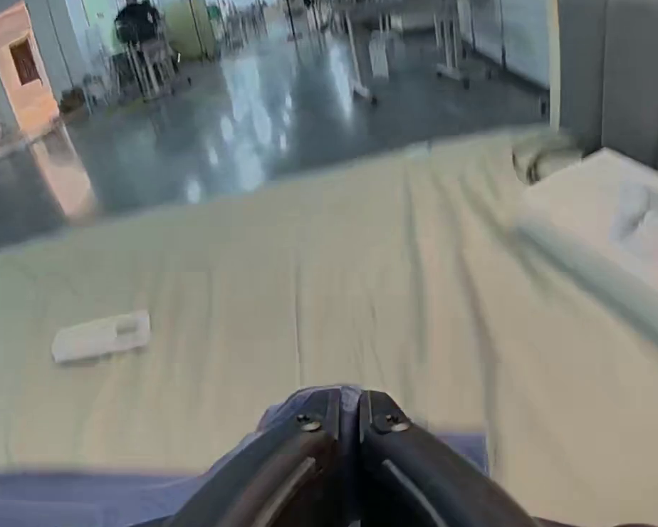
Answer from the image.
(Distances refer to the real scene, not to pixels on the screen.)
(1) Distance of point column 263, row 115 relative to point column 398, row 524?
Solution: 3244 mm
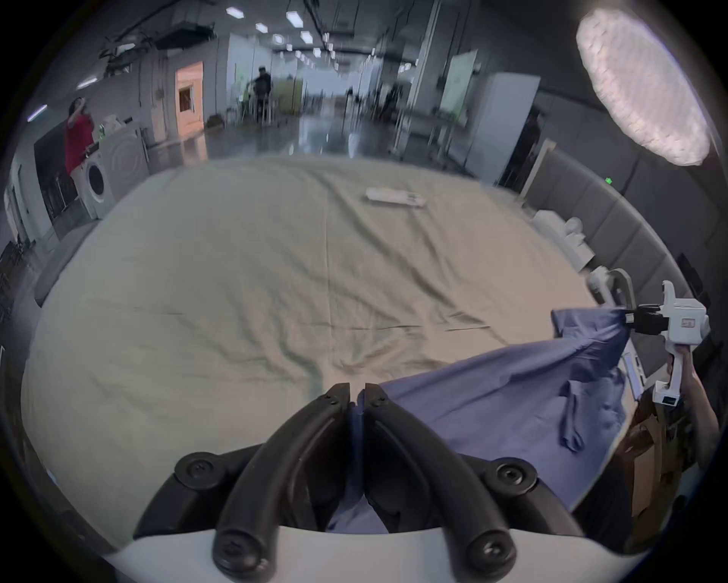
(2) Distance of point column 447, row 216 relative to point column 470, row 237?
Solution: 107 mm
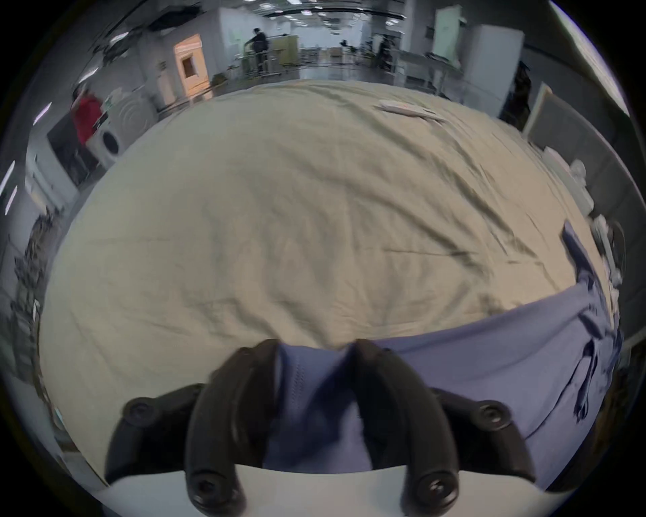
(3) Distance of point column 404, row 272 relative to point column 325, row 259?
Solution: 57 mm
